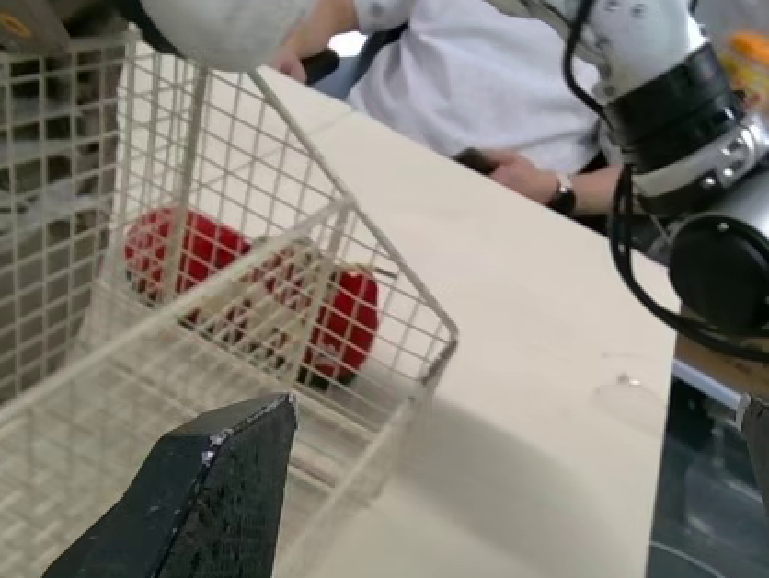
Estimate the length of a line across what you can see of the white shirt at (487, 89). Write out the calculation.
Real span ~ 44.6 cm
Endpoints: (355, 5), (594, 157)
Apparent span = sqrt((594 - 355)**2 + (157 - 5)**2) = 283 px
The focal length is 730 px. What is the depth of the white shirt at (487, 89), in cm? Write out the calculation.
Distance from the camera = focal length * real span / apparent span = 730 * 44.6 / 283 = 115.0 cm
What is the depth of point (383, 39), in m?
1.216
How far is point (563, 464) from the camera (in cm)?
45.4
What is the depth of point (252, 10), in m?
0.179
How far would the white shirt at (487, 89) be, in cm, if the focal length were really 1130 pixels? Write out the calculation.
Distance from the camera = focal length * real span / apparent span = 1130 * 44.6 / 283 = 178.1 cm
